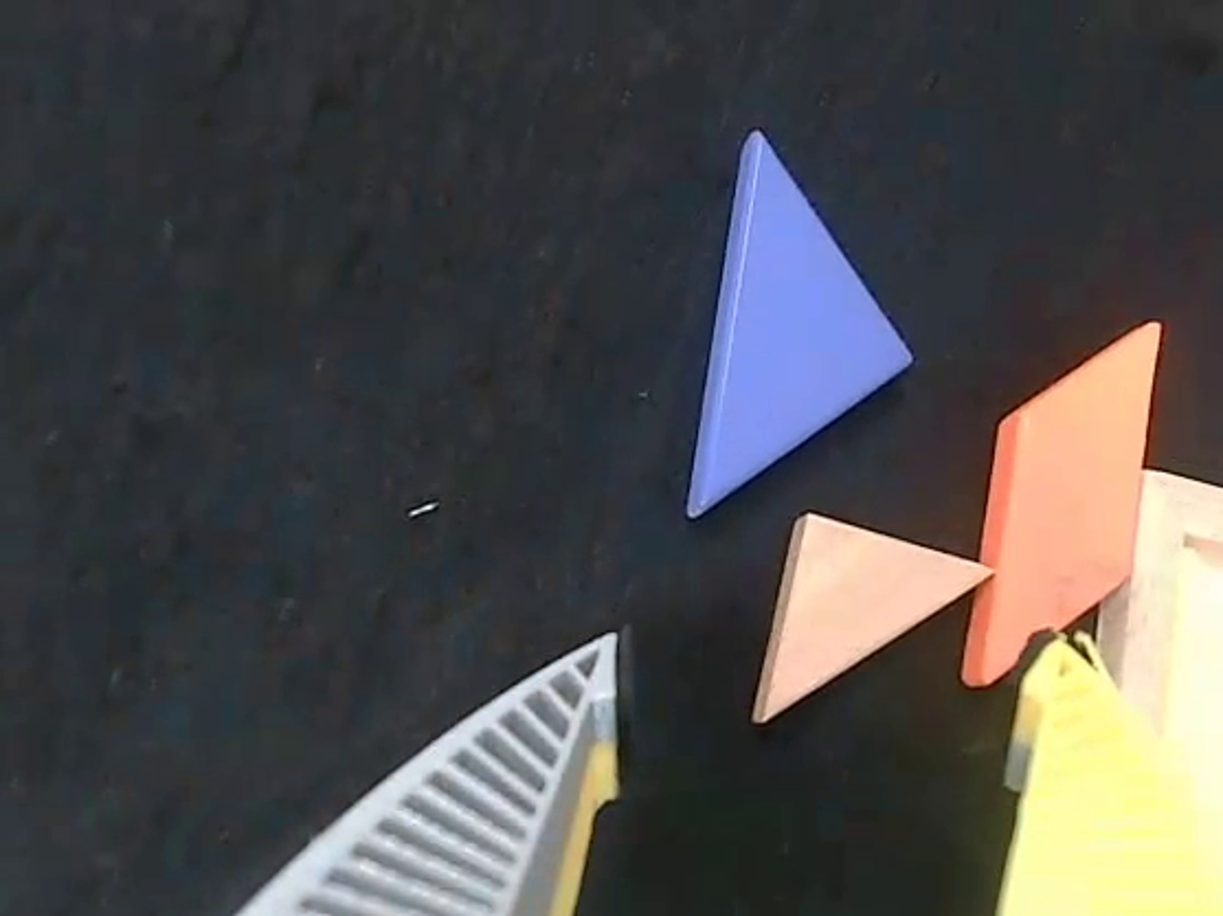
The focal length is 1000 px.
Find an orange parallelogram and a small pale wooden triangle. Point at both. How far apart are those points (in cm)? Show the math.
Orange parallelogram: at (1070, 495), depth ~ 17.9 cm
Small pale wooden triangle: at (846, 605), depth ~ 16.7 cm
Difference across the image ~ 4.6 cm
Depth difference = 17.9 - 16.7 = 1.2 cm
Distance = sqrt(difference across the image**2 + depth difference**2) = sqrt(4.6**2 + 1.2**2) = 4.8 cm
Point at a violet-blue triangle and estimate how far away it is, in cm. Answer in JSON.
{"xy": [791, 330], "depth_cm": 16.5}
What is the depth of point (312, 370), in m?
0.156
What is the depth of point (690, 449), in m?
0.167
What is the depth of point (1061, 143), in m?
0.191
